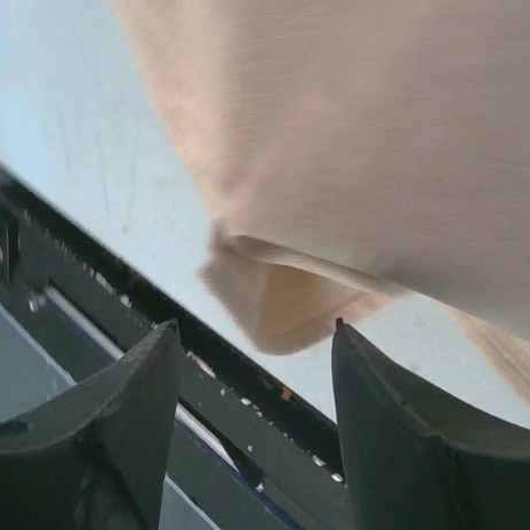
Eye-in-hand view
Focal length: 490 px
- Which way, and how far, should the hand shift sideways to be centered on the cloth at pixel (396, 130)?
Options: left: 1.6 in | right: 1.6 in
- right: 1.6 in
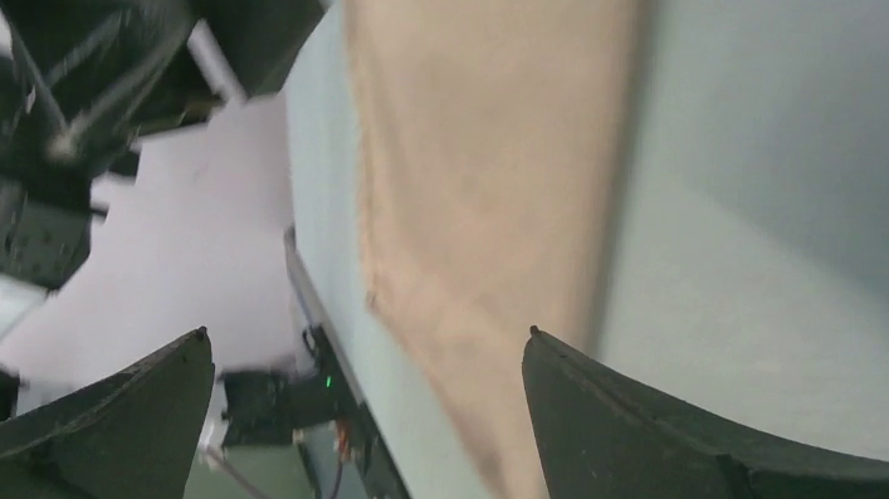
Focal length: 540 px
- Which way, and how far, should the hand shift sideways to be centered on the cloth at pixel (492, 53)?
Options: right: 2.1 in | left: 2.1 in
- right: 2.1 in
